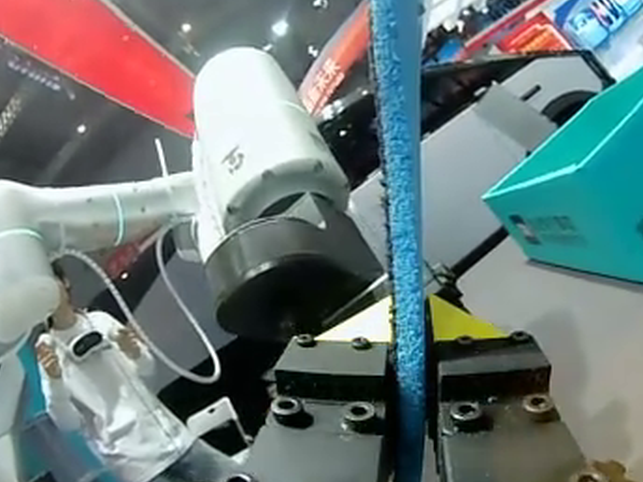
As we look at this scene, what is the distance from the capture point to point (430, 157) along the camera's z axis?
2505 millimetres

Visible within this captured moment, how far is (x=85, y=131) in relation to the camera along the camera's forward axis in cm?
617.2

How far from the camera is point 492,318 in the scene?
0.54 meters

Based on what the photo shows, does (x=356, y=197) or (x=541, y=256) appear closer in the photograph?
(x=541, y=256)

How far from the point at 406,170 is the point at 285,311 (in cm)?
13.4

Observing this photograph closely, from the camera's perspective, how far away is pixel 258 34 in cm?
657.6

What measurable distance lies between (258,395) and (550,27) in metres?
7.74

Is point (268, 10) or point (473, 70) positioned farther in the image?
point (268, 10)

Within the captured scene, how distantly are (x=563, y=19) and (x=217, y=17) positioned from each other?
21.521ft

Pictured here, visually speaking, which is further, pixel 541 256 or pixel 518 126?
pixel 518 126

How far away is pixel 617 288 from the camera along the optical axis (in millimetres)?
319

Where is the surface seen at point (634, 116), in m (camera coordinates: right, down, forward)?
(0.271, -0.098, 0.254)

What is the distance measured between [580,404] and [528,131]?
647 mm

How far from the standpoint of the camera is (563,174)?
0.29m

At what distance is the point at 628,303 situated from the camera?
28.4 cm

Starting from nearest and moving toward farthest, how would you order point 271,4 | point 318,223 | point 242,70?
1. point 318,223
2. point 242,70
3. point 271,4

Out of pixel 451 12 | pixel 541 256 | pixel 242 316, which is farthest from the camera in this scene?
pixel 451 12

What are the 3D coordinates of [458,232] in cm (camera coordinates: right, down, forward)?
(89.9, -4.2, 251.3)

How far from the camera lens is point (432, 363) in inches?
3.39

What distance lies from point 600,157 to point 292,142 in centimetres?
24.9

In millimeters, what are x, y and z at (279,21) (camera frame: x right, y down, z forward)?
(-939, -3945, 6507)

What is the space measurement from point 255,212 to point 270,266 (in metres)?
0.10

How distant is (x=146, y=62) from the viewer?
5544 millimetres
